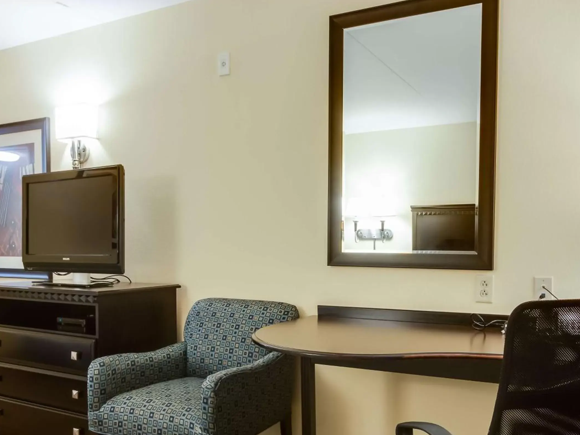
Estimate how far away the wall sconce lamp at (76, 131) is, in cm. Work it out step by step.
Edges: (76, 103), (76, 169)
Physical span ≈ 38.2 cm
Span in the image = 169 - 103 = 66 px
Focal length ≈ 480 px
Distance from the camera = focal length × physical span / span in the image = 480 × 38.2 / 66 = 277.8 cm
